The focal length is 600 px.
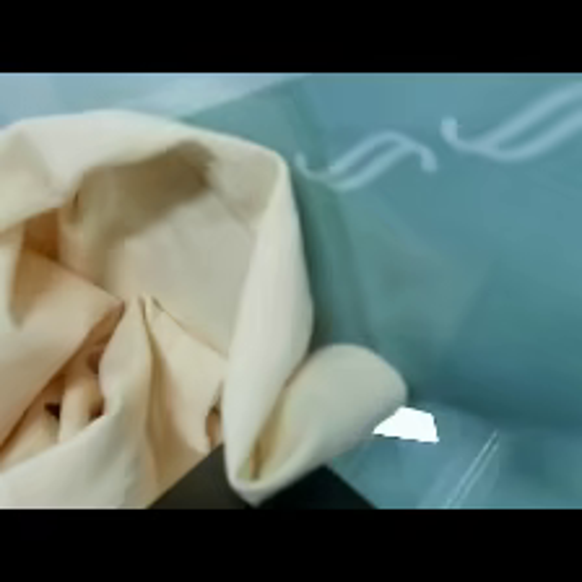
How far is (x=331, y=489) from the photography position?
0.462 ft

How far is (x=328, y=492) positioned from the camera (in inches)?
5.46

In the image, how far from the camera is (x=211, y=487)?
5.53 inches

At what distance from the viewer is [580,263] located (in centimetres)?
11.3

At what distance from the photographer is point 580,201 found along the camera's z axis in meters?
0.108
